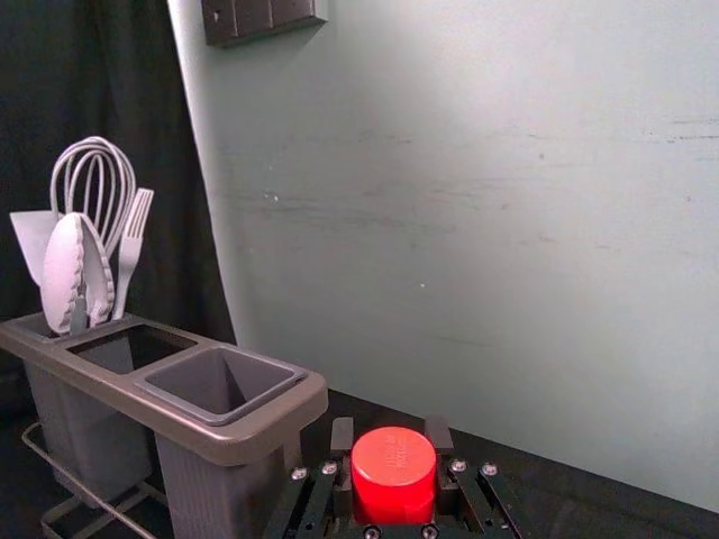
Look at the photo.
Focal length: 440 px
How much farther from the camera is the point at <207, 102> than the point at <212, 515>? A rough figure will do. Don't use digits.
twenty-eight inches
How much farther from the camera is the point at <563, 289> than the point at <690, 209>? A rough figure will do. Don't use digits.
four inches
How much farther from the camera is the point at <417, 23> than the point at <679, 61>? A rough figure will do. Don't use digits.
six inches
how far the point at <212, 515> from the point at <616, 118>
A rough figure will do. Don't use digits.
twenty-three inches
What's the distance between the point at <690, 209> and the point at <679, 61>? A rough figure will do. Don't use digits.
seven inches
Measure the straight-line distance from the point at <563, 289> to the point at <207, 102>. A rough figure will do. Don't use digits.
thirty inches
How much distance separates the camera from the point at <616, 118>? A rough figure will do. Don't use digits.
twenty-one inches
